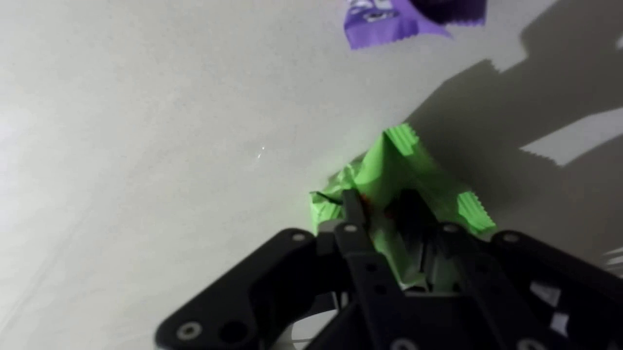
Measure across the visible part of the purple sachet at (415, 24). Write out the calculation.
Real size ≈ 4.6 cm
Opposite edges: (344, 24), (478, 24)
Apparent size = 478 - 344 = 134 px
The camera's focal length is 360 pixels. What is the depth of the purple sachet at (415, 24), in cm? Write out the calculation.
Depth = focal length · real size / apparent size = 360 · 4.6 / 134 = 12.4 cm
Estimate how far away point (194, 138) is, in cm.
17.2
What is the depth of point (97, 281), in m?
0.253
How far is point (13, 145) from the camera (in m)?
0.176
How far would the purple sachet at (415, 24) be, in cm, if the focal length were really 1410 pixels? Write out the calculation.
Depth = focal length · real size / apparent size = 1410 · 4.6 / 134 = 48.4 cm
